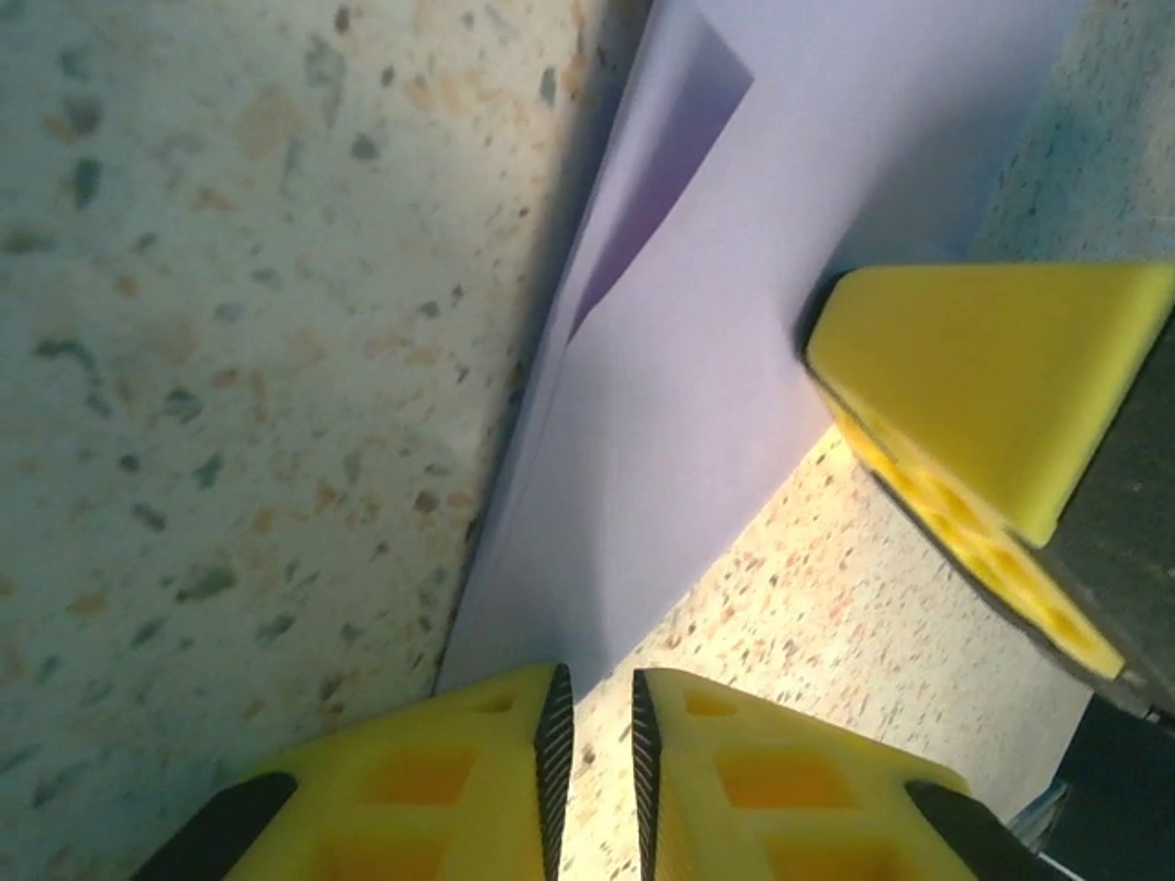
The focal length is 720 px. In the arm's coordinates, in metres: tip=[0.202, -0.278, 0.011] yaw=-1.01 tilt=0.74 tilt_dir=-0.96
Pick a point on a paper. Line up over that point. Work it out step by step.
Paper: pixel (801, 138)
Going straight down, the gripper lands at: (574, 682)
Gap right in the picture ≈ 0.038 m
Gap up in the picture ≈ 0.067 m
Picture right, in the arm's axes = (cos(yaw), sin(yaw)) = (cos(-1.01), sin(-1.01)) = (0.532, -0.847)
Picture up, in the arm's axes = (-sin(yaw), cos(yaw)) = (0.847, 0.532)
Move = gap right × picture right + gap up × picture up = 0.038 × (0.532, -0.847) + 0.067 × (0.847, 0.532) = (0.077, 0.003) m
Target = tip + move = (0.202, -0.278) + (0.077, 0.003) = (0.279, -0.275) m
Length of the move = √(0.077² + 0.003²) = 0.077 m
Lined up already (within 0.02 m)? 0.077 ≥ 0.02, so no
